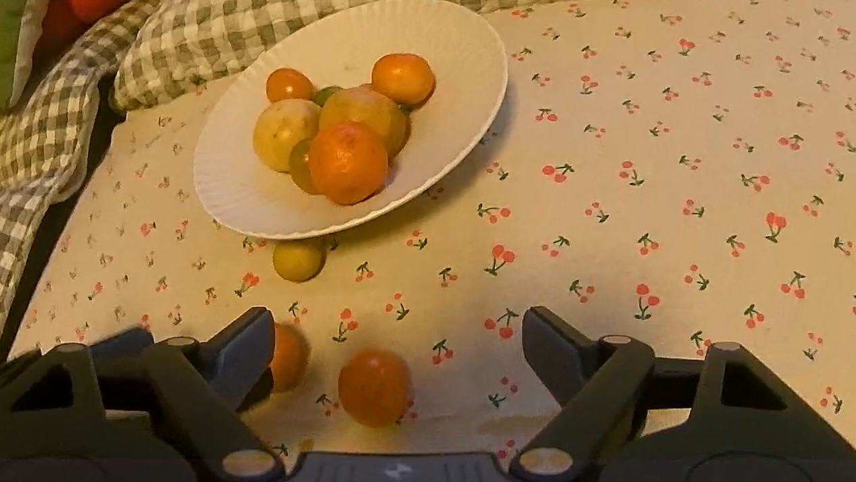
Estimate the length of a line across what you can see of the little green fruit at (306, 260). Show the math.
Real size ~ 3.0 cm
Opposite edges: (272, 264), (325, 258)
Size in the image = sqrt((325 - 272)**2 + (264 - 258)**2) = 53 px
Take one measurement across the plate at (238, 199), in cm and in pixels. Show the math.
Real size ~ 20.9 cm
Opposite edges: (201, 202), (498, 34)
Size in the image = sqrt((498 - 201)**2 + (202 - 34)**2) = 341 px
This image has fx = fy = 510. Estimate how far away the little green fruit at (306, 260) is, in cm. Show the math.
Depth = focal length * real size / size in the image = 510 * 3.0 / 53 = 28.9 cm
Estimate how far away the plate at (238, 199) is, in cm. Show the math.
Depth = focal length * real size / size in the image = 510 * 20.9 / 341 = 31.3 cm
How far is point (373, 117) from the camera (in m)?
0.279
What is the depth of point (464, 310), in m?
0.240
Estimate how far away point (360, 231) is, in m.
0.292
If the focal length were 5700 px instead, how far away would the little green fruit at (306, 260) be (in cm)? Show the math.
Depth = focal length * real size / size in the image = 5700 * 3.0 / 53 = 322.6 cm
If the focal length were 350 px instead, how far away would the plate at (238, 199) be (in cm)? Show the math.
Depth = focal length * real size / size in the image = 350 * 20.9 / 341 = 21.5 cm
